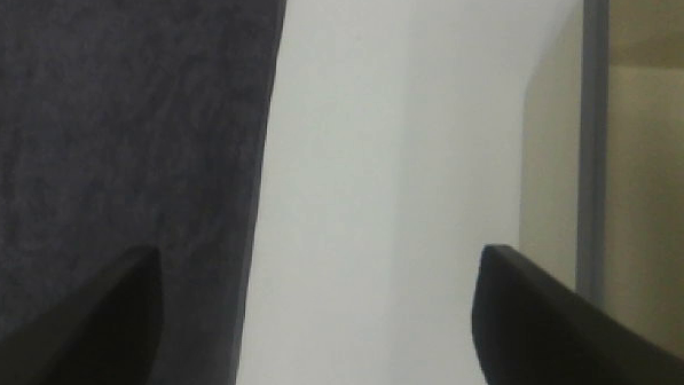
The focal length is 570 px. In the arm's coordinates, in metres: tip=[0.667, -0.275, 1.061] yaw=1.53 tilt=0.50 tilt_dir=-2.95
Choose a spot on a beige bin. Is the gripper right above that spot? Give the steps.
Beige bin: pixel (638, 112)
Where the gripper would land: (360, 227)
Error right in the picture ≈ 0.209 m
Error up in the picture ≈ 0.087 m
Picture right, in the arm's axes = (cos(yaw), sin(yaw)) = (cos(1.53), sin(1.53)) = (0.041, 0.999)
Picture up, in the arm's axes = (-sin(yaw), cos(yaw)) = (-0.999, 0.041)
Move = error right × picture right + error up × picture up = 0.209 × (0.041, 0.999) + 0.087 × (-0.999, 0.041) = (-0.078, 0.212) m
Target = tip + move = (0.667, -0.275) + (-0.078, 0.212) = (0.589, -0.063) m
Length of the move = √((-0.078)² + 0.212²) = 0.226 m
Lined up (within 0.02 m)? 0.226 ≥ 0.02, so no
